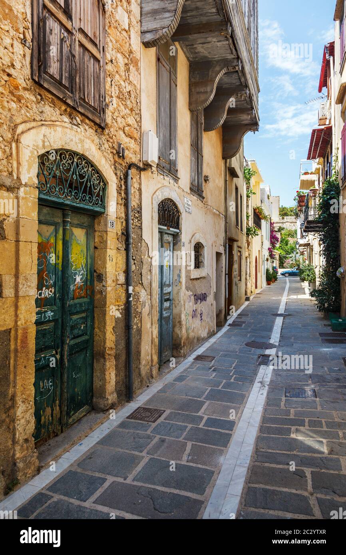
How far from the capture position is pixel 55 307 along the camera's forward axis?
3699mm

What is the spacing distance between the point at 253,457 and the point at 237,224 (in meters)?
12.1

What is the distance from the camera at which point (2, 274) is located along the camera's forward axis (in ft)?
9.23

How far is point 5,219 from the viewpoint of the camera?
9.23ft

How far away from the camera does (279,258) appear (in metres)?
49.8

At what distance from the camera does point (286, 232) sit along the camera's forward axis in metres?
52.6

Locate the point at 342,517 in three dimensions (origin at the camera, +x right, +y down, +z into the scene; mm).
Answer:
(1256, 1781, 2641)

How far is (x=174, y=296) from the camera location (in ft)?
23.4

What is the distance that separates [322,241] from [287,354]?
248 inches

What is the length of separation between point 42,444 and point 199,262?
5.99 metres

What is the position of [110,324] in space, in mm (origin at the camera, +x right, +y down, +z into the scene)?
(-784, 597, 4488)

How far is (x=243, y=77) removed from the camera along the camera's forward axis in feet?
27.2

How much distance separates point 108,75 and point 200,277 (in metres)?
4.93

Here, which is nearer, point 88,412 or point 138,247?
point 88,412

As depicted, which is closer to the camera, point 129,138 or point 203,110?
point 129,138

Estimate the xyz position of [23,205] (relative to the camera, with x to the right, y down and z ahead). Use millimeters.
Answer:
(-1238, -600, 2943)

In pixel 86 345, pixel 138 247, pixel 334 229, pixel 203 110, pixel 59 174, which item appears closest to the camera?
pixel 59 174

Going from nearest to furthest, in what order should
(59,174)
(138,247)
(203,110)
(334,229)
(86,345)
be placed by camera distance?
(59,174) → (86,345) → (138,247) → (203,110) → (334,229)

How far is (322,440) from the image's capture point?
3758mm

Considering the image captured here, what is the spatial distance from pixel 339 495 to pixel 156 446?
172 centimetres

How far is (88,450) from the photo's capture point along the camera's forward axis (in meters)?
3.60

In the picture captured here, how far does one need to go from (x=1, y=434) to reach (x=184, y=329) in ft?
15.9
